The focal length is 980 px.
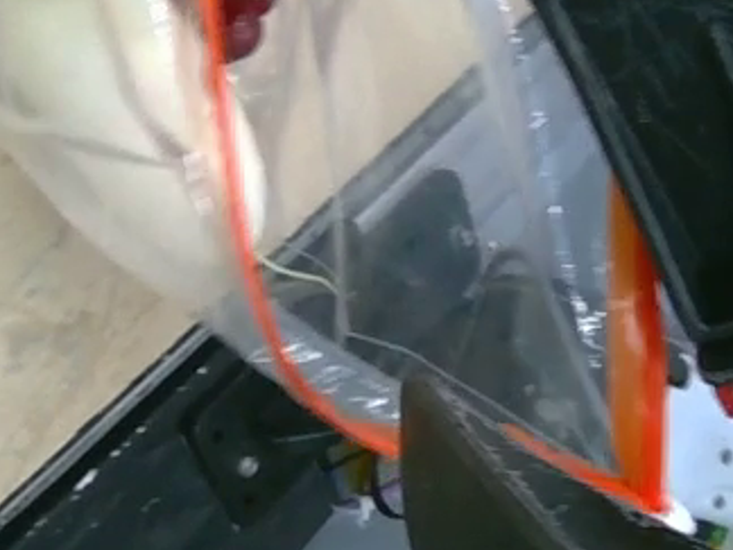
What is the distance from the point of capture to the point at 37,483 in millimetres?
359

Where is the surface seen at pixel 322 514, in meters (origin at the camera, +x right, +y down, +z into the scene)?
(-0.023, 0.117, 0.486)

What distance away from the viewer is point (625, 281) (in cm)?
18.8

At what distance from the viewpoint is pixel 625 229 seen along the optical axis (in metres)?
0.185

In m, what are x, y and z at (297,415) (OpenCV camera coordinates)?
(-0.033, 0.063, 0.445)

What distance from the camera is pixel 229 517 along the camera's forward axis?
1.426 ft

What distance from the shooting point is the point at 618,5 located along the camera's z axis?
16.8 centimetres

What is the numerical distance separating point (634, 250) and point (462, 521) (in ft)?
0.312

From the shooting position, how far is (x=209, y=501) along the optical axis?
42.4 cm

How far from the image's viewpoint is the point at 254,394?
42.5 centimetres

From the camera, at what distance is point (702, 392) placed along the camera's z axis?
40.2 centimetres

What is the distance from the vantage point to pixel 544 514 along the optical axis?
0.304ft

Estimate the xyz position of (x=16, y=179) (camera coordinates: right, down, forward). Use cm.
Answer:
(-12.1, -3.3, 32.5)

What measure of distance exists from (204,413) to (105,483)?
0.165 feet
